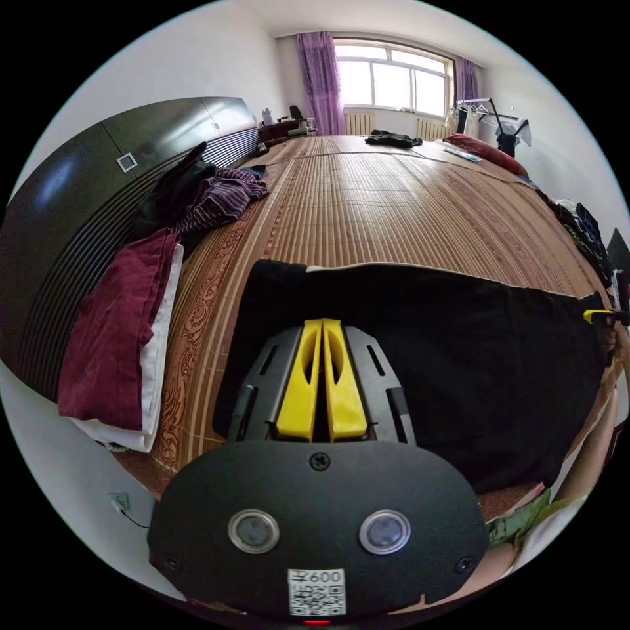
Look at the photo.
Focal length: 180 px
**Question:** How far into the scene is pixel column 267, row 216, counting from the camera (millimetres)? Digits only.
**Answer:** 588

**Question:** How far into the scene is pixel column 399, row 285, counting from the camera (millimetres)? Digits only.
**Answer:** 284

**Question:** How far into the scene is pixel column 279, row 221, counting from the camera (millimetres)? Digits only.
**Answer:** 560

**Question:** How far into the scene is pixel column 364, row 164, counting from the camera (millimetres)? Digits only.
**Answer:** 845

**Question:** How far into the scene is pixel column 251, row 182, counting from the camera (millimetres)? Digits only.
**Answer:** 701

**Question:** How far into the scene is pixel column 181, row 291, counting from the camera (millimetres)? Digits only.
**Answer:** 449

